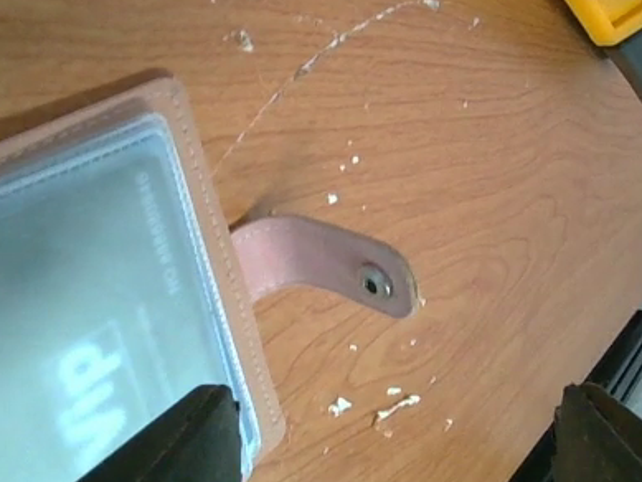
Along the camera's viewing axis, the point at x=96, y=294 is 0.13 metres out.
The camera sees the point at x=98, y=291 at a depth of 0.13 metres.
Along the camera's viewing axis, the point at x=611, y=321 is 0.52 metres out.
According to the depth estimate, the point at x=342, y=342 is 0.21 metres from the camera.
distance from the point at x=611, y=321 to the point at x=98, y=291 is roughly 0.49 metres
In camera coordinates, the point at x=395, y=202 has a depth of 0.22 metres.
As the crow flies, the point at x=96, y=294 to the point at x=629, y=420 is 0.09 metres.
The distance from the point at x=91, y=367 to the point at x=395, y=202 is 0.12 metres.
